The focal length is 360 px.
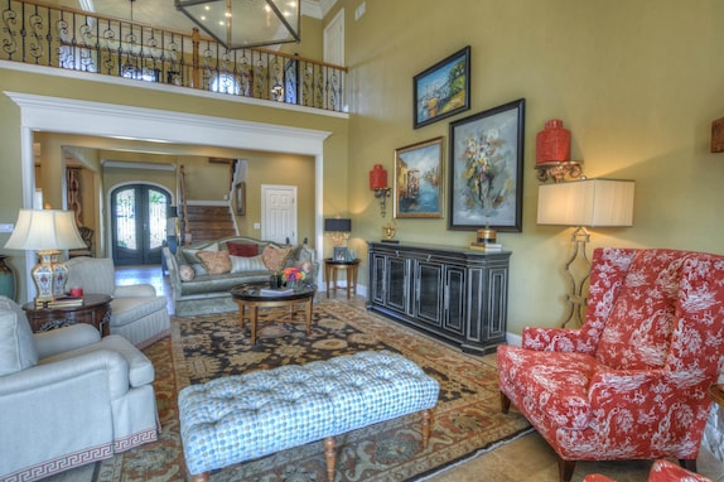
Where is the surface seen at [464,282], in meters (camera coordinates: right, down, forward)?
(1.04, 0.42, 3.70)

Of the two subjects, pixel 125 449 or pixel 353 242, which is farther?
pixel 353 242

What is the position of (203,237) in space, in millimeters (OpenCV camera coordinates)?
(-4106, -76, 9277)

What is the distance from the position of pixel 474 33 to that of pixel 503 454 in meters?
4.12

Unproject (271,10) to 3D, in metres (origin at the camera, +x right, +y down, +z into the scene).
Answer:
(-0.73, -1.86, 2.92)

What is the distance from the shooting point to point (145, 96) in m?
5.51

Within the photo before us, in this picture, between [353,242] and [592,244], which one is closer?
[592,244]

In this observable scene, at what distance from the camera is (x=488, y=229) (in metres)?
3.89

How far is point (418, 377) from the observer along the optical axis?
2.04m

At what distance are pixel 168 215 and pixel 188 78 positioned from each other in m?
4.47

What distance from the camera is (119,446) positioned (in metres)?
1.99

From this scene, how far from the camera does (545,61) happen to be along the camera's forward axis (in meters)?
3.37

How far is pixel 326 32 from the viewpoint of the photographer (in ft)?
25.6

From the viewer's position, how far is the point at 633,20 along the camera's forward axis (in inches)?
107

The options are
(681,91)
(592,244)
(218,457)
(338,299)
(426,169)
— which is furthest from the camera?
(338,299)

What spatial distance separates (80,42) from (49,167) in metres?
3.09

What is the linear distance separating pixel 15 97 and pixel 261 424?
5.92 meters

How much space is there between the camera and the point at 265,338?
13.0 ft

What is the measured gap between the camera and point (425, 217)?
4941 mm

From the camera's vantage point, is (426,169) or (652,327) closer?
(652,327)

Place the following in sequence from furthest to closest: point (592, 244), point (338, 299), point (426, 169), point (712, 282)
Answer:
point (338, 299) → point (426, 169) → point (592, 244) → point (712, 282)

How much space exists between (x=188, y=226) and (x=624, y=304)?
9313mm

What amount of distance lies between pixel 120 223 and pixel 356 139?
8.76 meters
